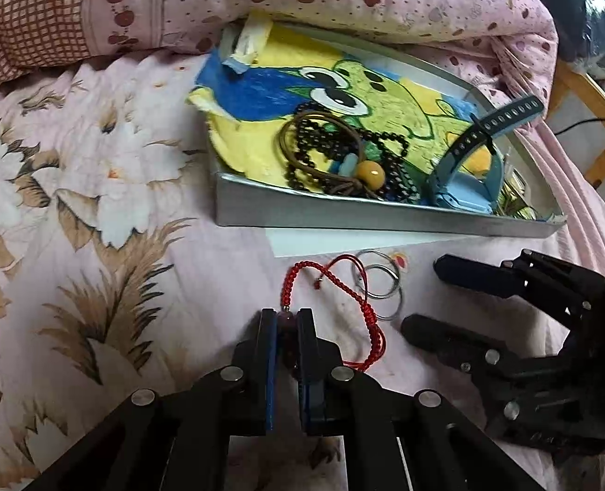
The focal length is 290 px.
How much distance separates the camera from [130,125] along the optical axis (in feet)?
0.515

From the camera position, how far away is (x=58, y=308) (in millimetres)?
85

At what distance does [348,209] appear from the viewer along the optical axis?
13.7cm

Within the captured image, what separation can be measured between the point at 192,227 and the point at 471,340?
0.143 meters

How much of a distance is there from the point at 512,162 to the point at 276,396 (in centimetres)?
37.4

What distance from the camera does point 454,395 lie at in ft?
0.392

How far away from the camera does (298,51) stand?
0.847ft

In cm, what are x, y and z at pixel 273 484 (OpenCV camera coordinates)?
(-0.9, 9.3, 8.2)

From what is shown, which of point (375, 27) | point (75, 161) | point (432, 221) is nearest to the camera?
point (75, 161)

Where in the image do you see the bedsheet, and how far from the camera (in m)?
(48,220), 0.094 m

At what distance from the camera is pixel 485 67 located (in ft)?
1.142

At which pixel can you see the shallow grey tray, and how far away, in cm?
(374, 222), 15.2 cm

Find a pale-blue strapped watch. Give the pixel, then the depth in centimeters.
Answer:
[467, 192], 18.3 centimeters

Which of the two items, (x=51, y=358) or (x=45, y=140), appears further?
(x=45, y=140)

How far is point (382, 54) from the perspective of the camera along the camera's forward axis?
0.939 ft

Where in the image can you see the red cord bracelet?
(330, 303)

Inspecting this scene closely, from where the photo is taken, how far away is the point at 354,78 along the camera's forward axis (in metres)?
0.269

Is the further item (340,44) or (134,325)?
(340,44)

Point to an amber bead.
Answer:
(370,173)

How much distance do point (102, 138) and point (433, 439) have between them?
0.207 meters

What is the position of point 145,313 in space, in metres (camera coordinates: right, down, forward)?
(-0.065, 0.029, 0.104)
